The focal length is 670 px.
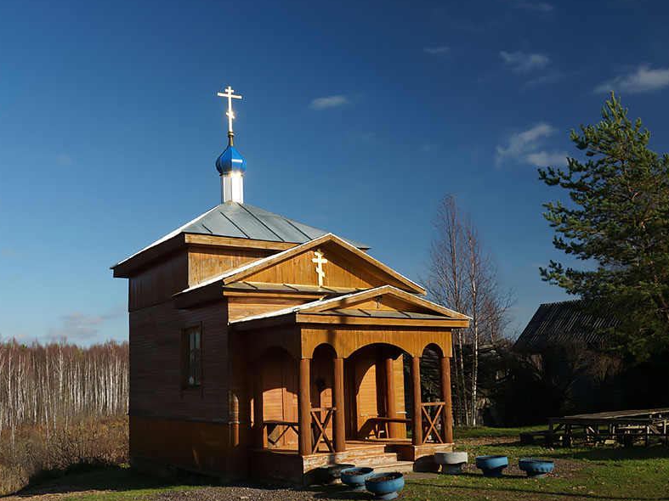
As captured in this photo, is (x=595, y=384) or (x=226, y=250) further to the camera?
(x=595, y=384)

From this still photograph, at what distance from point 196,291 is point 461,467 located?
23.2 ft

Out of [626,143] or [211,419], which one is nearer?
[211,419]

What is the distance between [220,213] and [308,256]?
11.7ft

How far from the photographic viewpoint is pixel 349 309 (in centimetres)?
1438

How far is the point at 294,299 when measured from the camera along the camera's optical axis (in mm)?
16218

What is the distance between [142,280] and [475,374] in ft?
47.1

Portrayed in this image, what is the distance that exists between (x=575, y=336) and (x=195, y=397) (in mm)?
20140

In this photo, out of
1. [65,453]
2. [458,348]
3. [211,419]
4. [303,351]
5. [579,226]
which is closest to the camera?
[303,351]

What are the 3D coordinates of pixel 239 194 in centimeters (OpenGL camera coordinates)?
(-297, 173, -2087)

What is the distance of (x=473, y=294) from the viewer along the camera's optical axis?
95.2ft

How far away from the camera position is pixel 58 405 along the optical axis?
2055 inches

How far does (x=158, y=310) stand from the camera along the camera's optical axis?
19.0 metres

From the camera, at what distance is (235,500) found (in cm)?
1218

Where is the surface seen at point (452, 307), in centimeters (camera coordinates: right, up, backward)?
(501, -244, -2892)

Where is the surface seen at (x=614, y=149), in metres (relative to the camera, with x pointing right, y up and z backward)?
(7.92, 2.88, -19.30)

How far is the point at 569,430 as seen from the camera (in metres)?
18.6

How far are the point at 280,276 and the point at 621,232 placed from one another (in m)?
9.66

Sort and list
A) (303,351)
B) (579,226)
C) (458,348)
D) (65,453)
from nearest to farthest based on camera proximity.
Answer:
(303,351)
(579,226)
(65,453)
(458,348)

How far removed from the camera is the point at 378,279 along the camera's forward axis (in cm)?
1818

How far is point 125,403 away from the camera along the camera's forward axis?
198 feet

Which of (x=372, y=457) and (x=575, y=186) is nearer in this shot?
(x=372, y=457)

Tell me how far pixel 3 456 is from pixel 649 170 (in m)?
30.8
